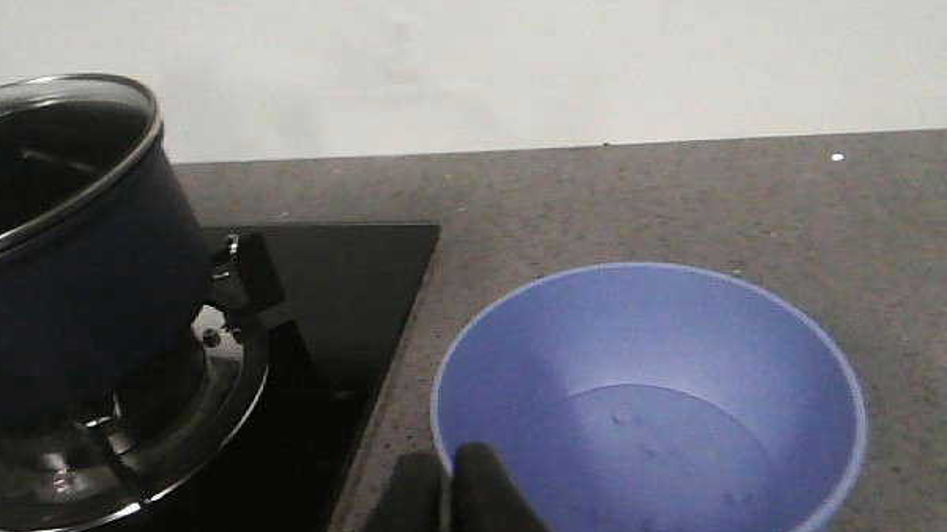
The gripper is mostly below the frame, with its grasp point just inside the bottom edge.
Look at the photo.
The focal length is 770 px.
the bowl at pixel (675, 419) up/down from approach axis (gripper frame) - 9.8 cm down.
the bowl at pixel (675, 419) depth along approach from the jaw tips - 19.8 cm.
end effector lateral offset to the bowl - 10.1 cm to the right.
